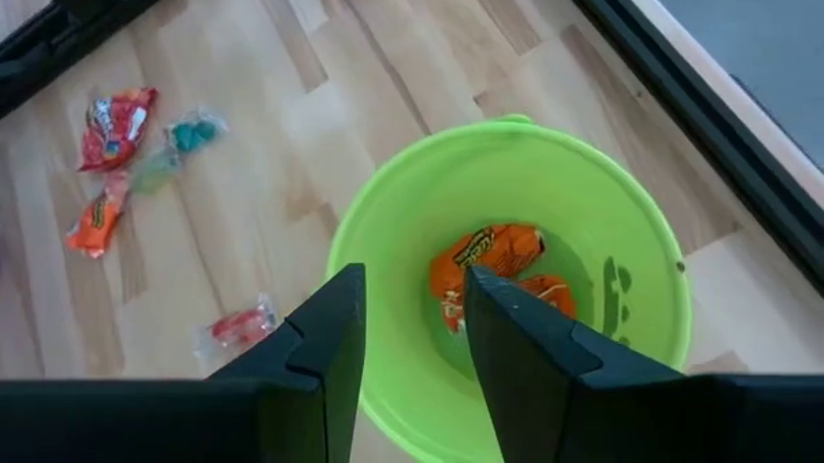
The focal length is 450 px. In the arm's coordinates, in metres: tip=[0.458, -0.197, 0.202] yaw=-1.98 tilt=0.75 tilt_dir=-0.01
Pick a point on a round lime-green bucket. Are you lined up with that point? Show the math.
Round lime-green bucket: at (500, 170)
Spot straight below the gripper: (505, 333)
Gap right in the image ≈ 0.012 m
Gap up in the image ≈ 0.077 m
Image right, in the arm's axes = (cos(yaw), sin(yaw)) = (cos(-1.98), sin(-1.98)) = (-0.398, -0.917)
Image up, in the arm's axes = (-sin(yaw), cos(yaw)) = (0.917, -0.398)
Move = gap right × image right + gap up × image up = 0.012 × (-0.398, -0.917) + 0.077 × (0.917, -0.398) = (0.066, -0.042) m
Target = tip + move = (0.458, -0.197) + (0.066, -0.042) = (0.524, -0.239) m
Distance to move = √(0.066² + (-0.042)²) = 0.078 m
Lined up (within 0.02 m)? 0.078 ≥ 0.02, so no
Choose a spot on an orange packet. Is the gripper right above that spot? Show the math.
Orange packet: at (89, 236)
Spot straight below the gripper: (505, 333)
Gap right in the image ≈ -0.353 m
Gap up in the image ≈ 0.090 m
Image right, in the arm's axes = (cos(yaw), sin(yaw)) = (cos(-1.98), sin(-1.98)) = (-0.398, -0.917)
Image up, in the arm's axes = (-sin(yaw), cos(yaw)) = (0.917, -0.398)
Move = gap right × image right + gap up × image up = -0.353 × (-0.398, -0.917) + 0.090 × (0.917, -0.398) = (0.223, 0.288) m
Target = tip + move = (0.458, -0.197) + (0.223, 0.288) = (0.681, 0.091) m
Distance to move = √(0.223² + 0.288²) = 0.364 m
Lined up (within 0.02 m)? 0.364 ≥ 0.02, so no
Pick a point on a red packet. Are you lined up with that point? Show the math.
Red packet: at (117, 115)
Spot straight below the gripper: (505, 333)
Gap right in the image ≈ -0.329 m
Gap up in the image ≈ 0.200 m
Image right, in the arm's axes = (cos(yaw), sin(yaw)) = (cos(-1.98), sin(-1.98)) = (-0.398, -0.917)
Image up, in the arm's axes = (-sin(yaw), cos(yaw)) = (0.917, -0.398)
Move = gap right × image right + gap up × image up = -0.329 × (-0.398, -0.917) + 0.200 × (0.917, -0.398) = (0.314, 0.222) m
Target = tip + move = (0.458, -0.197) + (0.314, 0.222) = (0.772, 0.025) m
Distance to move = √(0.314² + 0.222²) = 0.385 m
Lined up (within 0.02 m)? 0.385 ≥ 0.02, so no
